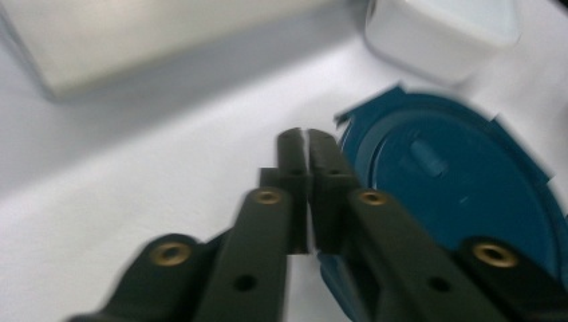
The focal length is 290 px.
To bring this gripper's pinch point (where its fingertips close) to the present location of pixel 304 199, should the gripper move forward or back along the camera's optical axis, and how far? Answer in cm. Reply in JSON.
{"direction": "back", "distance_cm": 2.6}

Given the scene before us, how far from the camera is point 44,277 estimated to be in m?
0.150

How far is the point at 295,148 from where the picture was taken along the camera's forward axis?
0.336ft

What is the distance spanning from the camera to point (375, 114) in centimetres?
17.1

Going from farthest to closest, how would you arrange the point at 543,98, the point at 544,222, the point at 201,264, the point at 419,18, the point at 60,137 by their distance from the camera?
the point at 543,98 > the point at 419,18 > the point at 60,137 > the point at 544,222 > the point at 201,264

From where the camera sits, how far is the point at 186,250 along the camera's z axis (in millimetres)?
62

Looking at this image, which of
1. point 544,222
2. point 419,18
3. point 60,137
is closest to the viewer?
point 544,222

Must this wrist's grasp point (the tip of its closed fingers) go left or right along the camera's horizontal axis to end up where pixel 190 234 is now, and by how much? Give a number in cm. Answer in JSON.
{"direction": "left", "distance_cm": 6.7}

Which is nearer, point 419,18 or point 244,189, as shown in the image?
point 244,189

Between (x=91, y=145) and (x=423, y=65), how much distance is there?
11.13 inches

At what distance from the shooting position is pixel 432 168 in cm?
16.1

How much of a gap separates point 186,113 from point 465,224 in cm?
18.8

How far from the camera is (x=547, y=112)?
1.063 feet

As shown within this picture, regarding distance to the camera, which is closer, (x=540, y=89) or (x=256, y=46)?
(x=256, y=46)

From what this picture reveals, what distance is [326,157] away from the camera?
0.095 meters

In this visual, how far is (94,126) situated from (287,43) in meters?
0.173

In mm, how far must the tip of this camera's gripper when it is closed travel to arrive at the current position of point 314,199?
26

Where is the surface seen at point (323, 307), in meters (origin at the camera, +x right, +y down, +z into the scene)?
(0.025, 0.091, 0.178)

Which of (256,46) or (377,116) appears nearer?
(377,116)

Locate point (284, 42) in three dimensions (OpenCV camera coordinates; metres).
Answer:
(0.002, -0.109, 0.268)

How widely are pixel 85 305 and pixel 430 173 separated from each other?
19.6 cm

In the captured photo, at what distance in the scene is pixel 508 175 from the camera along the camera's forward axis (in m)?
0.170

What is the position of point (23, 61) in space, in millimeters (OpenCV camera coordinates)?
(-177, -68, 196)

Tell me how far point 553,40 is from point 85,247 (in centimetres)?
58.0

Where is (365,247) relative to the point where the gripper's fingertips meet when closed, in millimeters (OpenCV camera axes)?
(8, 13, -46)

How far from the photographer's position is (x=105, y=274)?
0.157 meters

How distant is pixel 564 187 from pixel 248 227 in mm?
355
